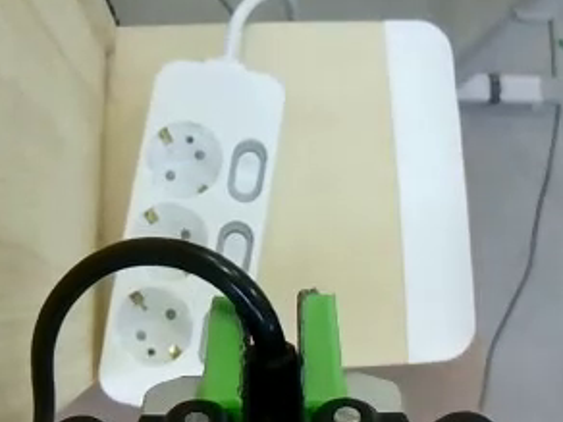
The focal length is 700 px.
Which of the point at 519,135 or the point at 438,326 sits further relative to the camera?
the point at 519,135

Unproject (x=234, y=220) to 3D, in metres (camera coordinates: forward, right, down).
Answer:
(0.340, -0.023, 0.005)

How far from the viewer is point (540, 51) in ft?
4.613

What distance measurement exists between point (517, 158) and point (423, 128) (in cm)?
107.0

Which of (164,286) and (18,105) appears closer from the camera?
(18,105)

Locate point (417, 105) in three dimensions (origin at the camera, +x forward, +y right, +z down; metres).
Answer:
(0.391, 0.078, -0.060)

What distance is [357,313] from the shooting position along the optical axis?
1.239ft

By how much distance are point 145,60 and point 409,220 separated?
176 mm

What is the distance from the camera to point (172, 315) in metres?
0.334

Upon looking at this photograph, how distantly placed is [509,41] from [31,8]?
93.3 cm

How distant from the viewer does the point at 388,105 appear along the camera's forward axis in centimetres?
39.0

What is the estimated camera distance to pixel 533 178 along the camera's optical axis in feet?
4.517

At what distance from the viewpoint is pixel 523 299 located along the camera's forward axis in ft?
4.442

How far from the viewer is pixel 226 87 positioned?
345 millimetres

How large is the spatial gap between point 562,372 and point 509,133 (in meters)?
0.509

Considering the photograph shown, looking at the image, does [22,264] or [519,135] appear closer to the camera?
[22,264]

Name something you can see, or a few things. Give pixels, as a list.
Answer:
- white power strip (199, 224)

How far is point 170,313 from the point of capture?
335 millimetres
